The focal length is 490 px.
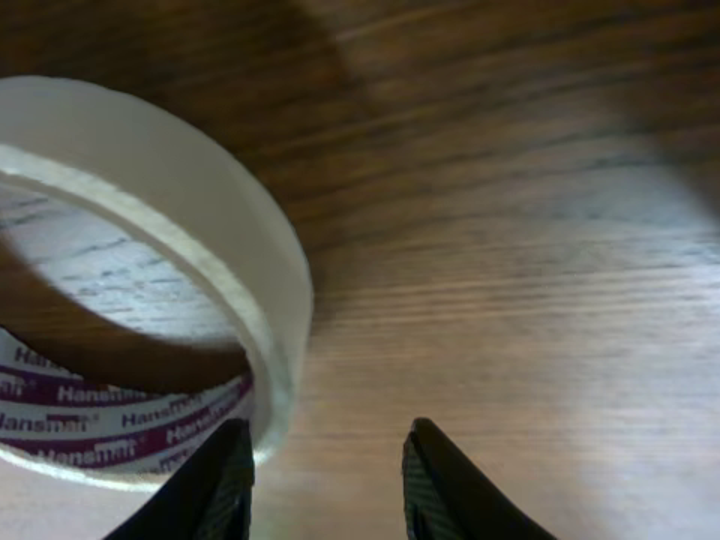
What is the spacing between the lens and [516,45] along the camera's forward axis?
0.073 metres

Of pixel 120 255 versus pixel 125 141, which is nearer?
pixel 125 141

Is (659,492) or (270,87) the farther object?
(659,492)

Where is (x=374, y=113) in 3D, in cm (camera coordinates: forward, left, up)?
(8.1, -0.2, 2.6)

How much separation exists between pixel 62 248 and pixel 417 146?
79 millimetres

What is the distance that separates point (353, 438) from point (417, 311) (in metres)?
0.053

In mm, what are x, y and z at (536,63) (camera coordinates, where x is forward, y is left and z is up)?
(74, -26, 31)

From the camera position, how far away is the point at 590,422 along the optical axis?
12.7 cm

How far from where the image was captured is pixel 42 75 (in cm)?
8.1

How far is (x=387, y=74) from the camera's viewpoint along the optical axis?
7.7 centimetres

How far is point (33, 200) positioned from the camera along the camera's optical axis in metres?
0.096

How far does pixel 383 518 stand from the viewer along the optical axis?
168 millimetres

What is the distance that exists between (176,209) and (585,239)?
73 mm

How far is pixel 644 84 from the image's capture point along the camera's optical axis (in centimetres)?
7.5

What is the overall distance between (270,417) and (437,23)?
0.071 metres

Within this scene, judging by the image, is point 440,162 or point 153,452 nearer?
point 440,162

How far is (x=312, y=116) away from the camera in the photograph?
82 millimetres

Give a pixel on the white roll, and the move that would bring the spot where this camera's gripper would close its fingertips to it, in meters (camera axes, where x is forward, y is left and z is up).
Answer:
[126, 195], offset (-0.031, 0.026, 0.044)
